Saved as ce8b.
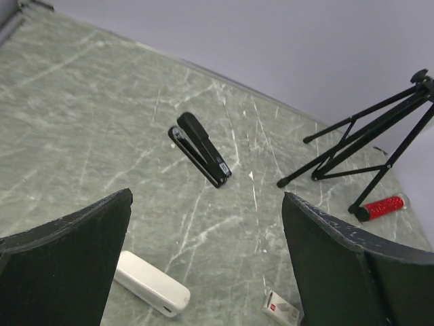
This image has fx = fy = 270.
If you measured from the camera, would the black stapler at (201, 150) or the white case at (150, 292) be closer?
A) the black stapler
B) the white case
B)
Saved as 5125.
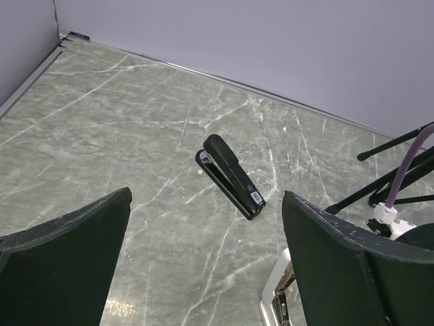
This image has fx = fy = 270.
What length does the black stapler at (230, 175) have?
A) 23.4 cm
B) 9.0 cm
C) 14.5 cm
C)
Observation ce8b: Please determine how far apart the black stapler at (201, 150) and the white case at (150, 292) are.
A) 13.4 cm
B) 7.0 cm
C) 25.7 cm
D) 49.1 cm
C)
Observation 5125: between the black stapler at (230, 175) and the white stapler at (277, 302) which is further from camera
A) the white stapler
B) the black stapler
B)
